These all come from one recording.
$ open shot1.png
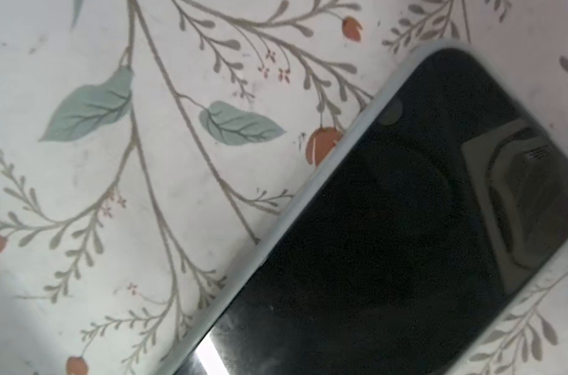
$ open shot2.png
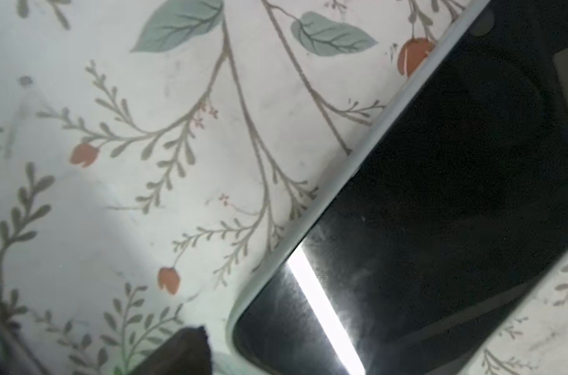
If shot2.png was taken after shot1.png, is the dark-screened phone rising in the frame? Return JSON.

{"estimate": "yes"}

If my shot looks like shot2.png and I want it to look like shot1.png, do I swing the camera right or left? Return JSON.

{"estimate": "right"}

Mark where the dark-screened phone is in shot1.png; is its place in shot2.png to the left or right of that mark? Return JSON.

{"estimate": "right"}

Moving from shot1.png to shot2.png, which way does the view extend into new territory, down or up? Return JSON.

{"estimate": "down"}

